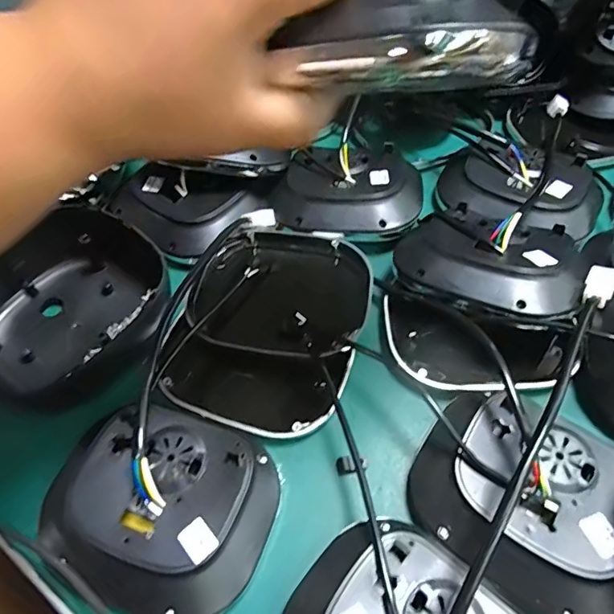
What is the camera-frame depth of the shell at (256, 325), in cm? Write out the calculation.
Opposite edges: (300, 233), (235, 428)
Physical span across the line of sight ≈ 16.1 cm
Span in pixels = √((300 - 235)² + (428 - 233)²) = 206 px
Focal length ≈ 490 px
Depth = focal length × physical span / span in pixels = 490 × 16.1 / 206 = 38.3 cm
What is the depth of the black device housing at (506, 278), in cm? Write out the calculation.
Opposite edges: (393, 252), (584, 282)
Physical span across the line of sight ≈ 14.6 cm
Span in pixels = √((584 - 393)² + (282 - 252)²) = 193 px
Depth = focal length × physical span / span in pixels = 490 × 14.6 / 193 = 37.1 cm
